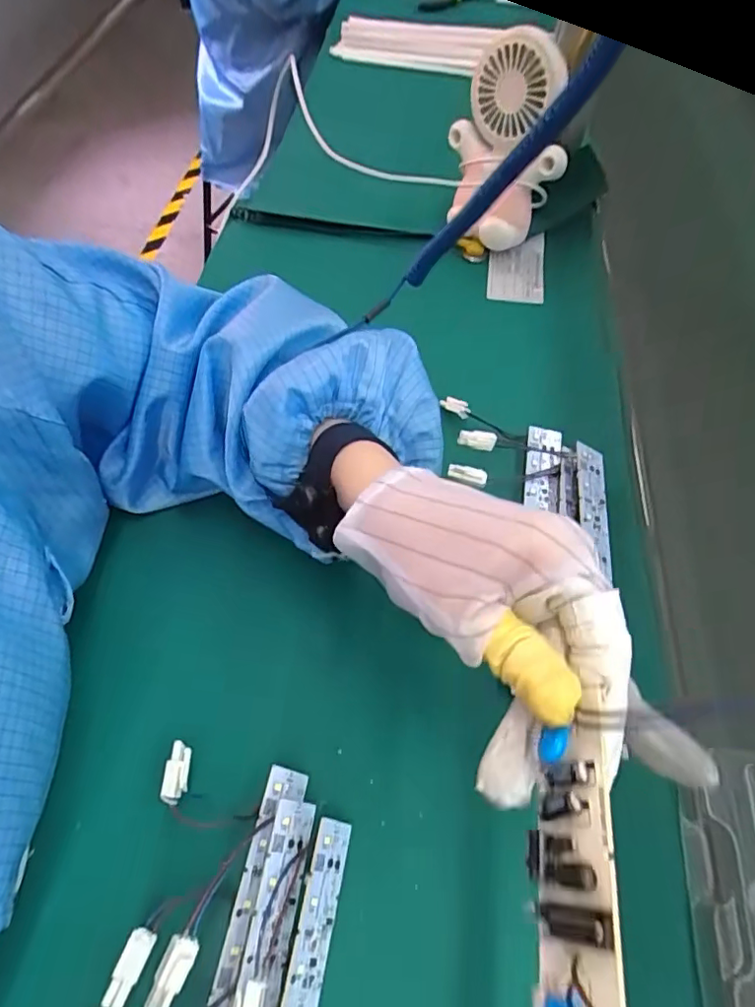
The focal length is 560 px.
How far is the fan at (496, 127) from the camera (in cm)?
44.9
